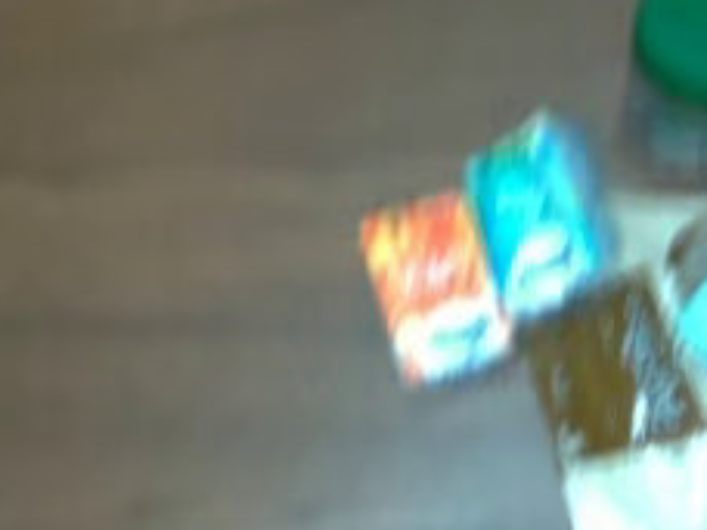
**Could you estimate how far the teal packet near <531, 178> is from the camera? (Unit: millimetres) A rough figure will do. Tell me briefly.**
The teal packet near <531, 178> appears at a camera distance of 420 mm.

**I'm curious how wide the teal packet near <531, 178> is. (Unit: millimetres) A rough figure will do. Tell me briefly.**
The true width of the teal packet near <531, 178> is 50 mm.

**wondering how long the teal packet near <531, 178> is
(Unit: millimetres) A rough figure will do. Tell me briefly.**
Physically, the teal packet near <531, 178> is about 75 mm in length.

